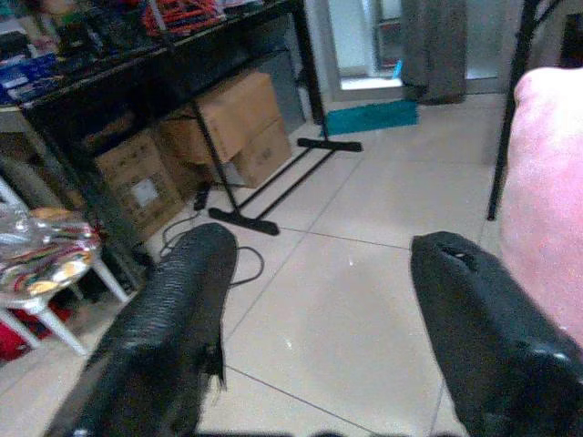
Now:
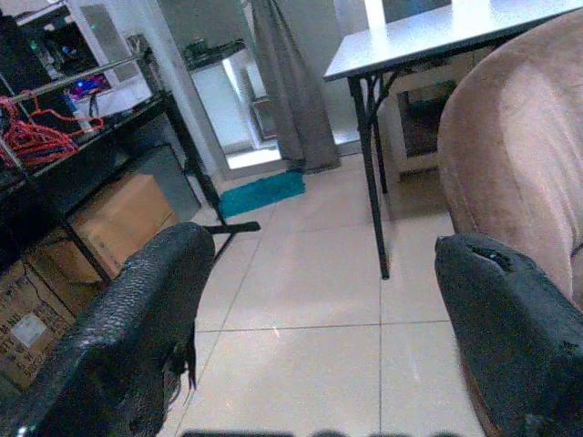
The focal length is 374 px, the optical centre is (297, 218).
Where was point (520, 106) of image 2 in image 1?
out of view
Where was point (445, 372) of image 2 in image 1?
hidden
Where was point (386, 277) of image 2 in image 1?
[491, 218]
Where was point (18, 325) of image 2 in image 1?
[138, 186]
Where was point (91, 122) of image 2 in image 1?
[224, 9]
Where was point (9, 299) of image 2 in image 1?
[134, 162]
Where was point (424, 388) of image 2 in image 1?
hidden
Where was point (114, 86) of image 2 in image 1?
out of view
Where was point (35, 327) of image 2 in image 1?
[150, 192]
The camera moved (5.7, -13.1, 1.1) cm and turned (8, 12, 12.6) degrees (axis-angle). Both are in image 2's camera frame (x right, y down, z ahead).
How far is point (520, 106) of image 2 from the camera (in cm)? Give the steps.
Same point in image 1: out of view, so can't triangulate
Estimated depth ≈ 57.6 cm
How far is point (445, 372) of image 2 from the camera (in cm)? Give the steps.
Same point in image 1: hidden, so can't triangulate
Estimated depth ≈ 92.8 cm
